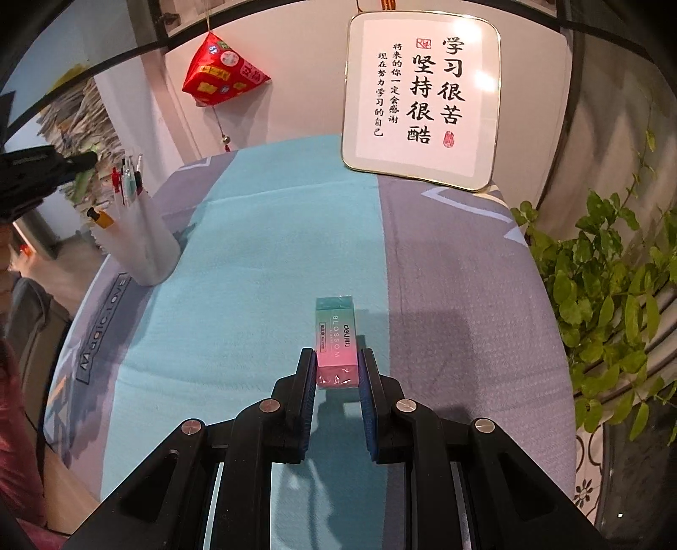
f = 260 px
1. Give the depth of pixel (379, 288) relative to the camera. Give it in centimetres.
20.8 cm
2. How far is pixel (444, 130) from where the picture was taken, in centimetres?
24.4 cm
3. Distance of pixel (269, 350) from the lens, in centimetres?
18.7 cm
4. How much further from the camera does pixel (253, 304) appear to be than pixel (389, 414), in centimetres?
14.0 cm
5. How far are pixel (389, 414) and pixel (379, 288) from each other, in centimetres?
14.0 cm
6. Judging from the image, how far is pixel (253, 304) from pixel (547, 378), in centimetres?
24.7 cm
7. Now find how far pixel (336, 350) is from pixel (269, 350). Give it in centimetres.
8.3 cm
